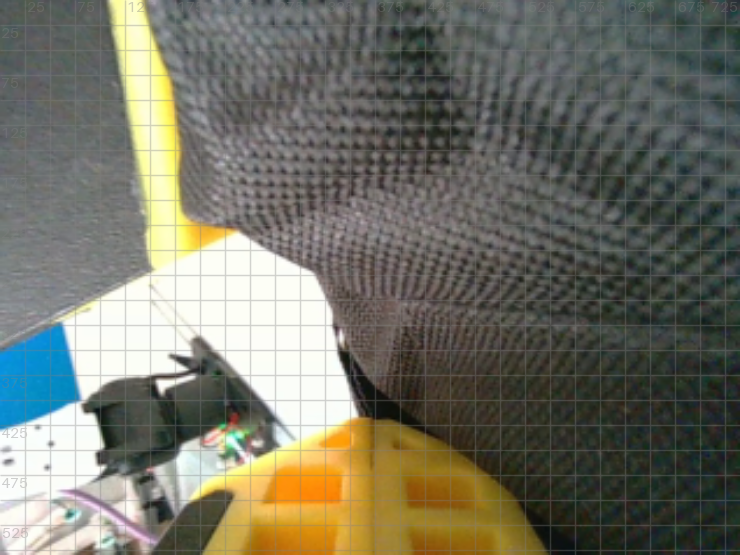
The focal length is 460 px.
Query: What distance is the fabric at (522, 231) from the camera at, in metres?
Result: 0.044m
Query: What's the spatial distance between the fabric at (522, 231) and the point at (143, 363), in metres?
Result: 0.841m
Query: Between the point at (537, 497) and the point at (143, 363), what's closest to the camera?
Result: the point at (537, 497)
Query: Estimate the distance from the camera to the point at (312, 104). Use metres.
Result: 0.048m
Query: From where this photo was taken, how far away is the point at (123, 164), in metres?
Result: 0.054m
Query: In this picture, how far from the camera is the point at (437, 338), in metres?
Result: 0.061m
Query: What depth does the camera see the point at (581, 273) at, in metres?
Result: 0.043m
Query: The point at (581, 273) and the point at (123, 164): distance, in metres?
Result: 0.052m
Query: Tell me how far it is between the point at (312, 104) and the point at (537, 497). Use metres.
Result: 0.057m
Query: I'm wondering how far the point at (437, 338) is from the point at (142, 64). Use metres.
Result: 0.048m
